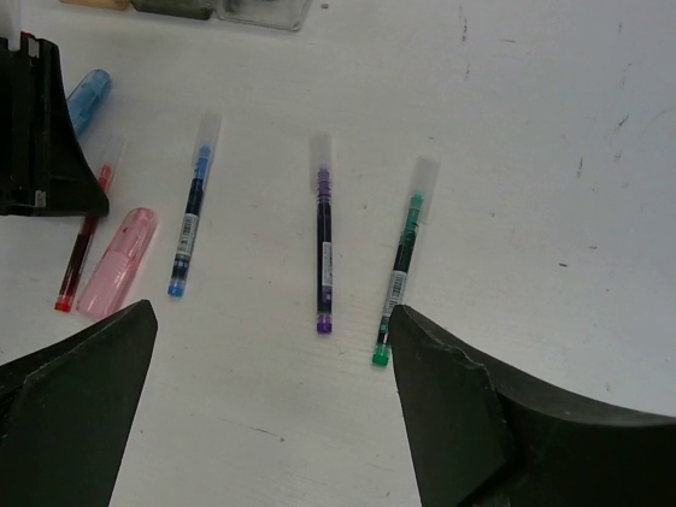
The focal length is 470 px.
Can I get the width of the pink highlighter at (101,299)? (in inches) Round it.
Just about 1 in.

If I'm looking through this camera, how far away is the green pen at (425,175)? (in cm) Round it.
The green pen at (425,175) sits about 32 cm away.

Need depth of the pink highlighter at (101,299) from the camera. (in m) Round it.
Roughly 0.32 m from the viewpoint.

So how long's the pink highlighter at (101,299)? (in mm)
around 85 mm

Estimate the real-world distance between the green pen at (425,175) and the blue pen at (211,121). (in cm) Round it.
Approximately 17 cm.

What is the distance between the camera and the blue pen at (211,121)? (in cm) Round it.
The blue pen at (211,121) sits about 36 cm away.

